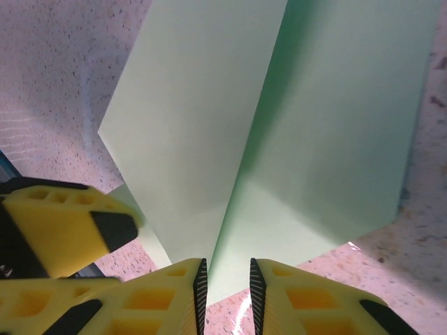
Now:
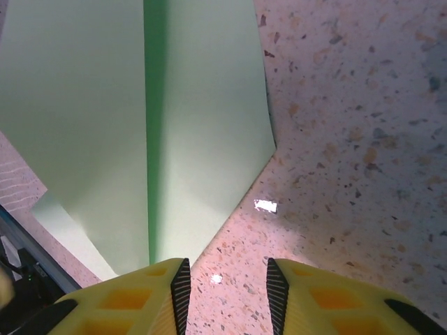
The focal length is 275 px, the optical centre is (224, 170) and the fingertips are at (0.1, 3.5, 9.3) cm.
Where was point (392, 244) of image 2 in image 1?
out of view
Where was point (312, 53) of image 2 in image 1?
out of view
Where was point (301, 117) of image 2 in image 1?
out of view
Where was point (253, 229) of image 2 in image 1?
[345, 269]
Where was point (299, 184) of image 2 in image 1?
[425, 243]
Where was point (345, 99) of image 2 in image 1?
out of view
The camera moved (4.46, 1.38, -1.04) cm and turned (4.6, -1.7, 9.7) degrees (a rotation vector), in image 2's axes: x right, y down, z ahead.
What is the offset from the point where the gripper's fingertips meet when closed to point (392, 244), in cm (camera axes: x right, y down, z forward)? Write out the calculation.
Same point in image 1: out of view, so can't triangulate
Estimated depth ≈ 7.8 cm
Right of the camera = (x - centre x) · depth / focal length = (392 - 224) · 7.8 / 275 = 4.8 cm
Down from the camera = (y - centre y) · depth / focal length = (244 - 170) · 7.8 / 275 = 2.1 cm
Offset = (right, down, depth) - fingertips = (4.8, 2.1, 7.8) - (0.1, 3.5, 9.3) = (4.7, -1.4, -1.5) cm
Between the fingers? maybe
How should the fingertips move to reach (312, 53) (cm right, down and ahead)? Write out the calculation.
Same point in image 1: out of view, so can't triangulate
Estimated depth ≈ 7.8 cm
Right of the camera = (x - centre x) · depth / focal length = (312 - 224) · 7.8 / 275 = 2.5 cm
Down from the camera = (y - centre y) · depth / focal length = (53 - 170) · 7.8 / 275 = -3.3 cm
Offset = (right, down, depth) - fingertips = (2.5, -3.3, 7.8) - (0.1, 3.5, 9.3) = (2.4, -6.8, -1.5) cm
Between the fingers? no
